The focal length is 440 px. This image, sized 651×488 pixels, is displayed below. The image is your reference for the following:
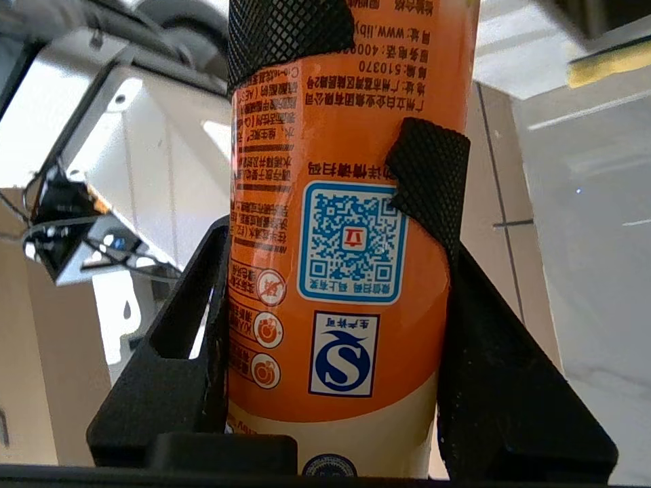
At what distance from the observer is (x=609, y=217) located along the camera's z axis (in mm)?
607

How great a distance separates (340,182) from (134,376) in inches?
2.09

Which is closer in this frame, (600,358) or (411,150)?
(411,150)

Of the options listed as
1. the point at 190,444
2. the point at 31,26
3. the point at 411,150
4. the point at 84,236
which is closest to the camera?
the point at 190,444

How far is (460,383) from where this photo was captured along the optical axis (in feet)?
0.308

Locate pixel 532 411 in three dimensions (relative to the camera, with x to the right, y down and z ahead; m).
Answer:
(0.035, 0.029, 0.079)

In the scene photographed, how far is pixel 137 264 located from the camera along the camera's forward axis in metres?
0.535

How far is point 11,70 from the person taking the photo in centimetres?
28.8

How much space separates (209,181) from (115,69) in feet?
0.405

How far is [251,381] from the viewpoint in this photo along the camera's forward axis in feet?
0.312

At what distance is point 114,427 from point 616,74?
0.700 metres

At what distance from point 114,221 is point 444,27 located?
1.461ft

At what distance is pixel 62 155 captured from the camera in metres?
0.397

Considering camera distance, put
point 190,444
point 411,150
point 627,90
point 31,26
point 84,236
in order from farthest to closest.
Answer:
point 627,90 → point 84,236 → point 31,26 → point 411,150 → point 190,444

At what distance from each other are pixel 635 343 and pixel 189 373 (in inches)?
26.23

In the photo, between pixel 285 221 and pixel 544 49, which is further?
pixel 544 49

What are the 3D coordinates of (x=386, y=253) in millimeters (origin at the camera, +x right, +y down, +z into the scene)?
(12, 2, 87)

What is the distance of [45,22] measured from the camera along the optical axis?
29.8 centimetres

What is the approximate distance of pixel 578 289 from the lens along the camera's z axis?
2.046 feet

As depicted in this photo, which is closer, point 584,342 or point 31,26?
point 31,26

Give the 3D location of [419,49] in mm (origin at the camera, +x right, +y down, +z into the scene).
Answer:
(17, -36, 84)

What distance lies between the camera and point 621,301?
599 mm

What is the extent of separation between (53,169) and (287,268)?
1.344ft
